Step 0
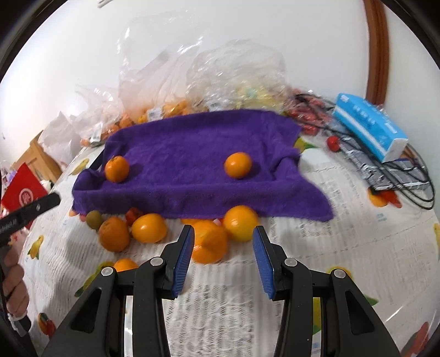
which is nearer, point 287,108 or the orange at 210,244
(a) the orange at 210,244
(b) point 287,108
a
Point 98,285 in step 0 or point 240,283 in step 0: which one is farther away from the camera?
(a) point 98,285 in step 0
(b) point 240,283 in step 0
b
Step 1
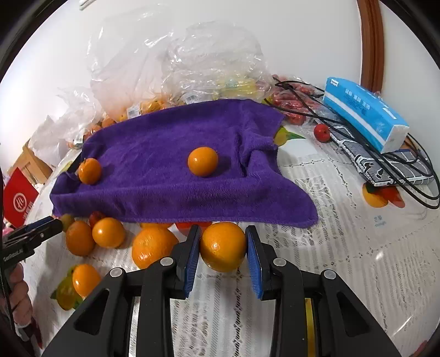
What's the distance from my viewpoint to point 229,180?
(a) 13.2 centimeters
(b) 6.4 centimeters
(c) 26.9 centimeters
a
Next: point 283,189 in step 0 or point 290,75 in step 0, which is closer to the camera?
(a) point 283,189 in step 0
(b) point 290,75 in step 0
a
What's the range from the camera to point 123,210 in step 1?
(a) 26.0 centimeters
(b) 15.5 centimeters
b
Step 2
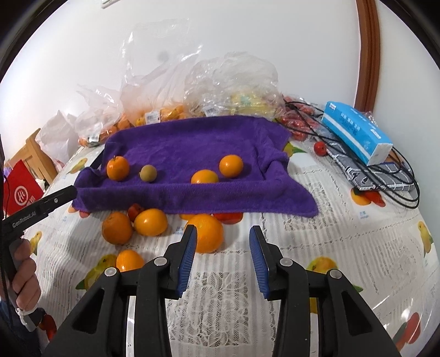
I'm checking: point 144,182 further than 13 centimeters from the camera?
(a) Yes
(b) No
a
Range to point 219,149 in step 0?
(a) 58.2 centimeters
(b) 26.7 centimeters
b
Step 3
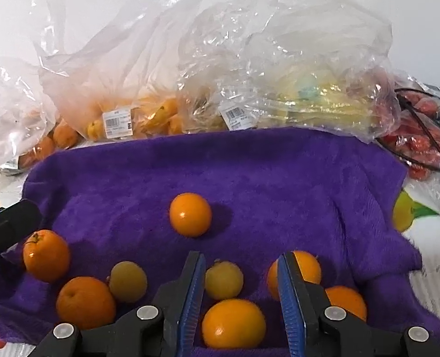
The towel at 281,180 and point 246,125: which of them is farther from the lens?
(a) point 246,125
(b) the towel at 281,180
a
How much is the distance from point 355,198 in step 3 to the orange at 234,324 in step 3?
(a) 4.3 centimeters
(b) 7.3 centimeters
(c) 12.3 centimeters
c
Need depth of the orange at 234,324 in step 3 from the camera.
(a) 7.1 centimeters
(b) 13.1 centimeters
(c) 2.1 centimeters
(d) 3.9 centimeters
b
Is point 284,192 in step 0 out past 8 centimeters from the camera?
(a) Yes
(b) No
a
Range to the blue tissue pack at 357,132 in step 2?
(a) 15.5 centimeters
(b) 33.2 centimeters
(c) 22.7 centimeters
c
